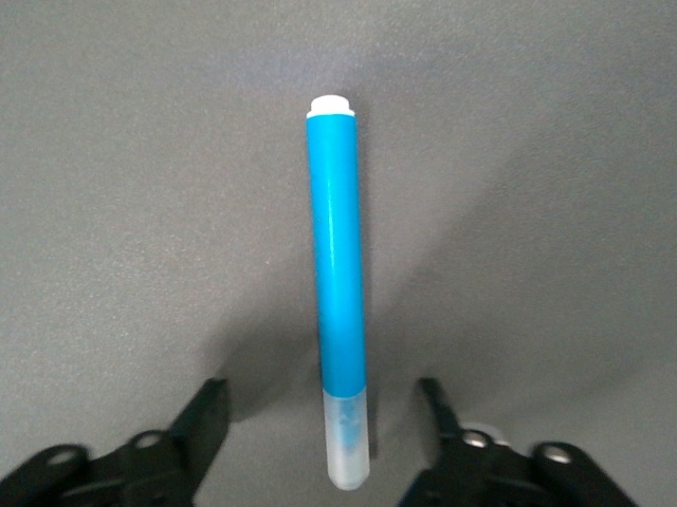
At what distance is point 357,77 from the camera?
0.437 ft

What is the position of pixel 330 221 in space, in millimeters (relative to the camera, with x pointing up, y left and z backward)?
(11, 3, -128)

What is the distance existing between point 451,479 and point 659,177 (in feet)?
0.405

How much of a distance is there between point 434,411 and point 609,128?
110mm

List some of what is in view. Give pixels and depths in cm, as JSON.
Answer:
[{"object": "blue marker", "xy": [341, 297], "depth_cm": 13.3}]

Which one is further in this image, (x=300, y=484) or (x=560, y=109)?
(x=300, y=484)

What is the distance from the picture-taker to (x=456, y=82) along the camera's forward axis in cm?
13.3

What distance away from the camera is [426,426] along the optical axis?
0.138 metres

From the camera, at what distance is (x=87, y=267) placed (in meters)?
0.144

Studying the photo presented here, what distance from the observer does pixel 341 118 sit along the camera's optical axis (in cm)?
12.2

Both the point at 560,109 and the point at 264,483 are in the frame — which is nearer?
the point at 560,109

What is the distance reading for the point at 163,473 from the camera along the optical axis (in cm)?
9.2

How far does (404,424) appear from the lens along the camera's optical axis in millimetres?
154

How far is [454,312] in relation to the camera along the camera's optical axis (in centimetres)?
14.7

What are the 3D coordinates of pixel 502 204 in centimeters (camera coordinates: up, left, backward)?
(1.7, -5.5, -14.0)

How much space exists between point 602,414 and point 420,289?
0.282 ft
